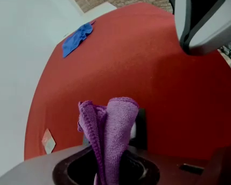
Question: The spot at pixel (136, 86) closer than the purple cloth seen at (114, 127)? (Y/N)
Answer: N.

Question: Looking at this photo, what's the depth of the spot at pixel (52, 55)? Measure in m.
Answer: 0.506

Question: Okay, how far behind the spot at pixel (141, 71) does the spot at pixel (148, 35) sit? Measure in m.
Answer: 0.048

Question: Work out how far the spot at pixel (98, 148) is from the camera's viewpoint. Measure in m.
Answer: 0.066

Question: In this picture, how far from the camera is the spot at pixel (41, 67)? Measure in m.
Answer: 0.439

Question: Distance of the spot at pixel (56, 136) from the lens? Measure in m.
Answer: 0.171

